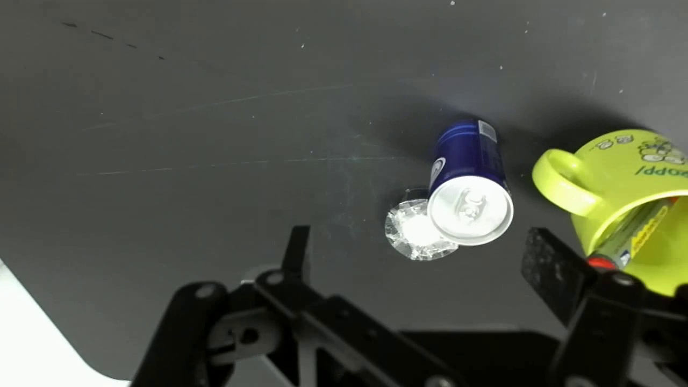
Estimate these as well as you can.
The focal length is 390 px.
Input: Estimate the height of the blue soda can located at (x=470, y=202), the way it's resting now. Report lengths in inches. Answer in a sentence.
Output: The blue soda can located at (x=470, y=202) rises 4.1 inches from the table.
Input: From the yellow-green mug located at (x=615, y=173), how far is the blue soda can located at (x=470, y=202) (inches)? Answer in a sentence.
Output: The estimated distance from the blue soda can located at (x=470, y=202) to the yellow-green mug located at (x=615, y=173) is 4.2 inches.
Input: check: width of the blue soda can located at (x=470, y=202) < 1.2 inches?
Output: No.
